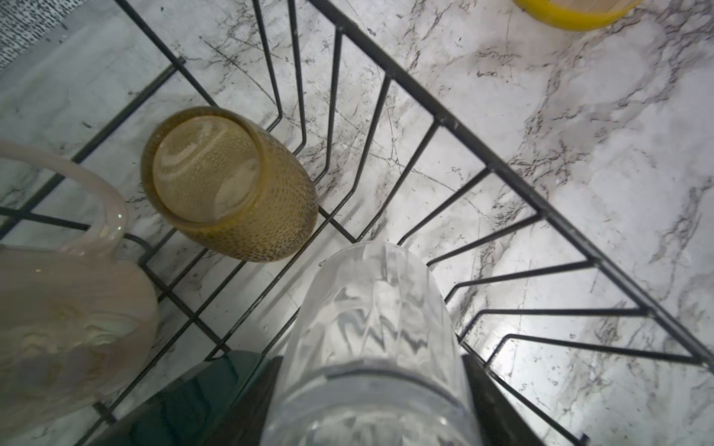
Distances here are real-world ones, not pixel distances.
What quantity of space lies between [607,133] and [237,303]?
335 millimetres

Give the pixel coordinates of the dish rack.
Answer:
[498,168]

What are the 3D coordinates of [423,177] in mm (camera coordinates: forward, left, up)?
(202, -48, 38)

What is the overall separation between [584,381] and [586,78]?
243 millimetres

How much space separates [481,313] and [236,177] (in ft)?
0.625

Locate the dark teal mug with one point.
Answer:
[181,406]

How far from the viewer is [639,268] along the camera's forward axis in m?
0.211

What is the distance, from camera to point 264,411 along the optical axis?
0.067 m

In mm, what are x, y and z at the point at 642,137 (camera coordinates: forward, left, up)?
(222, -248, 75)

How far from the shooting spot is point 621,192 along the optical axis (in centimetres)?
21.6

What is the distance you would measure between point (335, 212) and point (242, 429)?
14.3cm

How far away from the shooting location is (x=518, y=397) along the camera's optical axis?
0.634 ft

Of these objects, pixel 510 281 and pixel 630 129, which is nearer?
pixel 510 281

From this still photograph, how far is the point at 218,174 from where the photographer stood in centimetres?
10.3

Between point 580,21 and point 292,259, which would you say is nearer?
point 292,259

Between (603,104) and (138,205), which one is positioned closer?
(138,205)

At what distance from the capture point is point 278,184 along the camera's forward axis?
4.18 inches

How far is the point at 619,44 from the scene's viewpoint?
0.229 meters

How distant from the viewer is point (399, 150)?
20.2cm
